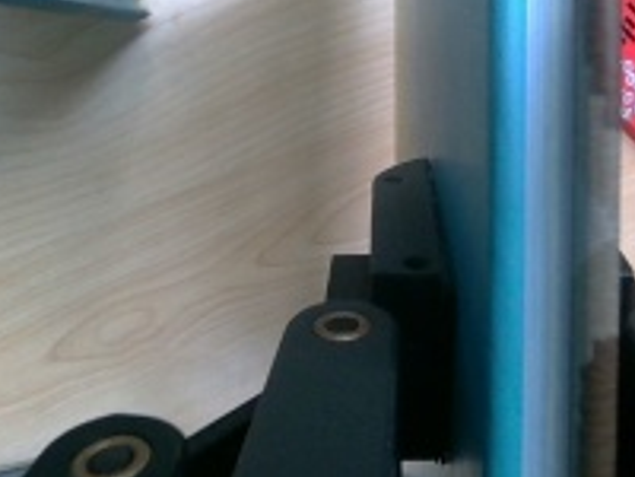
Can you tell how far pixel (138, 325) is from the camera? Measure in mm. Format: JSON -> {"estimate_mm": 324}
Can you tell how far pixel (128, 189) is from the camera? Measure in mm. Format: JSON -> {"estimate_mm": 317}
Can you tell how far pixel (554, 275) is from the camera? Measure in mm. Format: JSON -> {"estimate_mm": 61}
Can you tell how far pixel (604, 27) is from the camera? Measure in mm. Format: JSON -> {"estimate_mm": 58}
